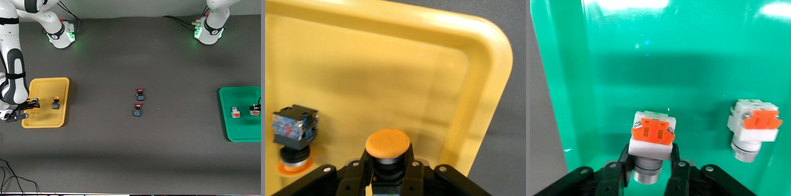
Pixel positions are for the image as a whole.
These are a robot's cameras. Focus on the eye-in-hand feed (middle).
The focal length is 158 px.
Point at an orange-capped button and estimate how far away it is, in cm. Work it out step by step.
Location: (387, 144)
Edges: (365, 143), (409, 143)
Span in the image = 409 - 365 = 44 px
Actual span ≈ 3.8 cm
Depth = focal length · actual span / span in the image = 158 · 3.8 / 44 = 13.6 cm
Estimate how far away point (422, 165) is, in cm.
11.7
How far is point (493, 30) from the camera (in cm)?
11.5
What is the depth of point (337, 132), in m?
0.196
